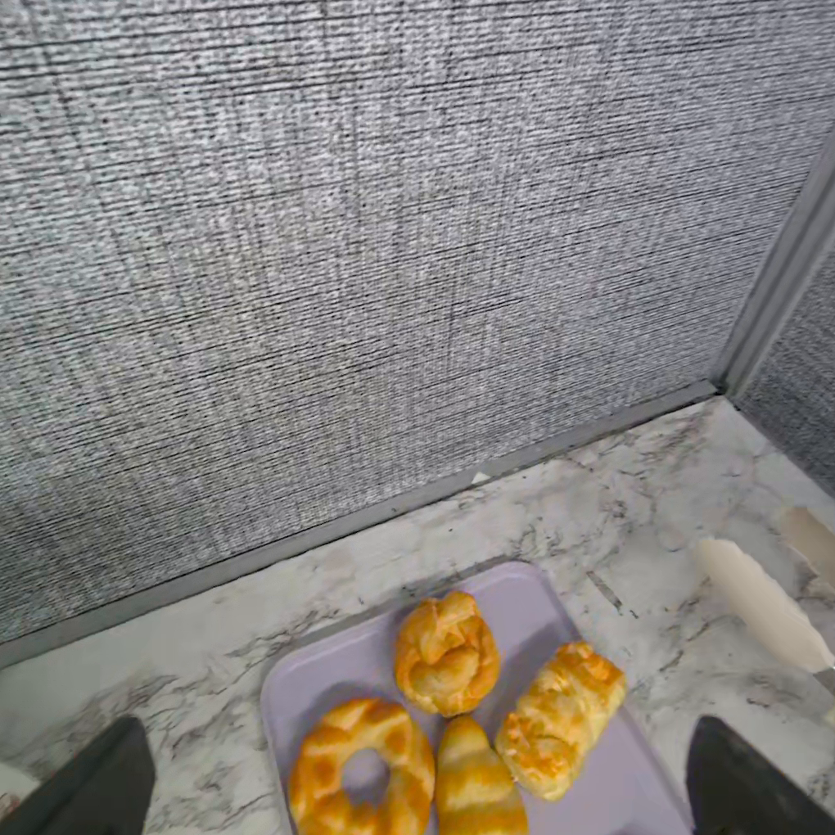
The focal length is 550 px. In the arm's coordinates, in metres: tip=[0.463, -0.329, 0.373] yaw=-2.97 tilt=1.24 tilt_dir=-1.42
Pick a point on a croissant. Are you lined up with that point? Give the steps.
Croissant: pixel (483, 826)
Where the gripper would land if lowered straight down: below the image
Error right in the image ≈ 0.067 m
Error up in the image ≈ 0.050 m
Image right, in the arm's axes = (cos(yaw), sin(yaw)) = (cos(-2.97), sin(-2.97)) = (-0.985, -0.171)
Image up, in the arm's axes = (-sin(yaw), cos(yaw)) = (0.171, -0.985)
Move = error right × image right + error up × image up = 0.067 × (-0.985, -0.171) + 0.050 × (0.171, -0.985) = (-0.057, -0.061) m
Target = tip + move = (0.463, -0.329) + (-0.057, -0.061) = (0.406, -0.390) m
Distance to move = √((-0.057)² + (-0.061)²) = 0.083 m
Lined up (within 0.02 m)? 0.083 ≥ 0.02, so no
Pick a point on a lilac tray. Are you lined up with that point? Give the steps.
Lilac tray: pixel (620, 819)
Where the gripper would land if lowered straight down: below the image
Error right in the image ≈ 0.172 m
Error up in the image ≈ 0.061 m
Image right, in the arm's axes = (cos(yaw), sin(yaw)) = (cos(-2.97), sin(-2.97)) = (-0.985, -0.171)
Image up, in the arm's axes = (-sin(yaw), cos(yaw)) = (0.171, -0.985)
Move = error right × image right + error up × image up = 0.172 × (-0.985, -0.171) + 0.061 × (0.171, -0.985) = (-0.159, -0.089) m
Target = tip + move = (0.463, -0.329) + (-0.159, -0.089) = (0.304, -0.418) m
Distance to move = √((-0.159)² + (-0.089)²) = 0.182 m
Lined up (within 0.02 m)? 0.182 ≥ 0.02, so no
